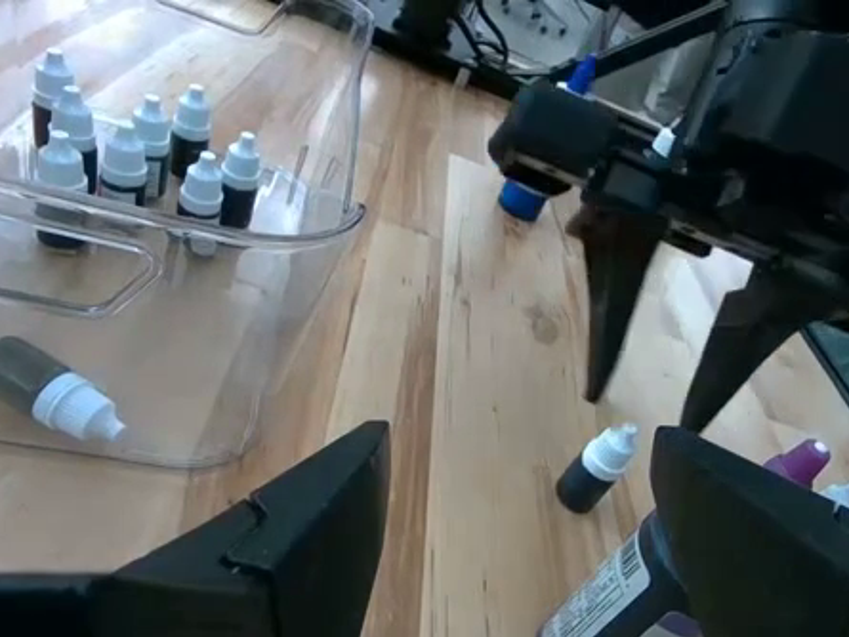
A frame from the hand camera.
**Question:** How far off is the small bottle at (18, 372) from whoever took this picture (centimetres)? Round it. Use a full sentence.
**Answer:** The depth of the small bottle at (18, 372) is 19 cm.

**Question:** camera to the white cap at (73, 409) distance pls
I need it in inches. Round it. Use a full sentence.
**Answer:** From the viewpoint of this photo, the white cap at (73, 409) is 8 in away.

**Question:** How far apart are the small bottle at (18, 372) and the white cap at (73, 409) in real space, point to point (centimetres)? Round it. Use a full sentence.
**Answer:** From the small bottle at (18, 372) to the white cap at (73, 409) it is 2 cm.

